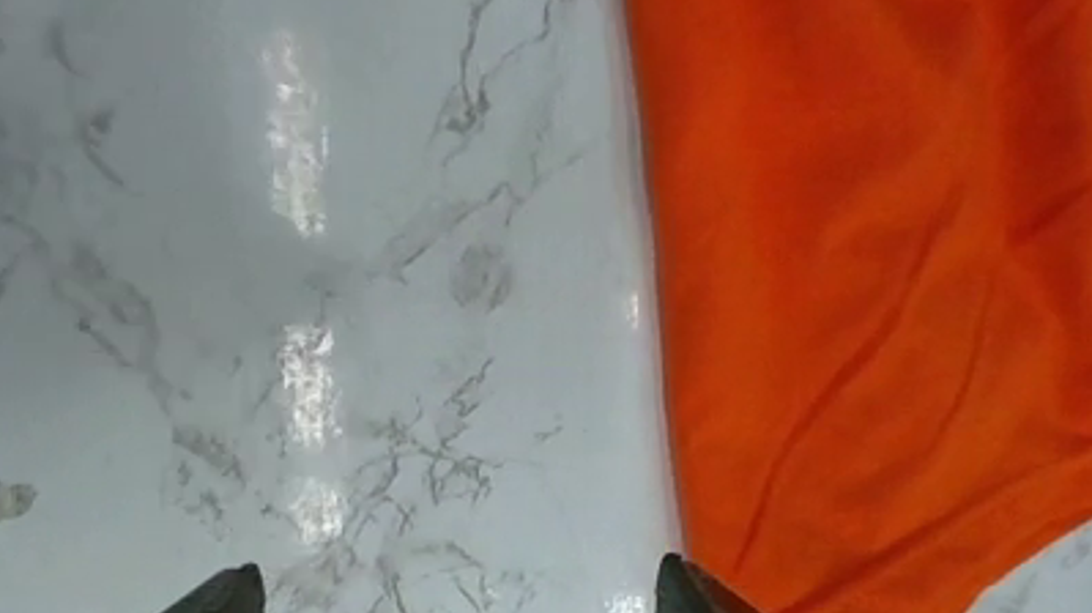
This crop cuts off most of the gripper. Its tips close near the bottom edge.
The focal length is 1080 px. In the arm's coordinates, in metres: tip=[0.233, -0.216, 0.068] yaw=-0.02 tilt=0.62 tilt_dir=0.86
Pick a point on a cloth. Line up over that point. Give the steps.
Cloth: at (934, 28)
Where the gripper would land: (323, 439)
Offset right in the picture ≈ 0.123 m
Offset up in the picture ≈ 0.069 m
Picture right, in the arm's axes = (cos(yaw), sin(yaw)) = (cos(-0.02), sin(-0.02)) = (1.000, -0.020)
Picture up, in the arm's axes = (-sin(yaw), cos(yaw)) = (0.020, 1.000)
Move = offset right * picture right + offset up * picture up = 0.123 * (1.000, -0.020) + 0.069 * (0.020, 1.000) = (0.124, 0.067) m
Goal = tip + move = (0.233, -0.216) + (0.124, 0.067) = (0.357, -0.149) m
Length of the move = sqrt(0.124^2 + 0.067^2) = 0.141 m
Lined up to begin with (within 0.02 m)? 0.141 >= 0.02, so no
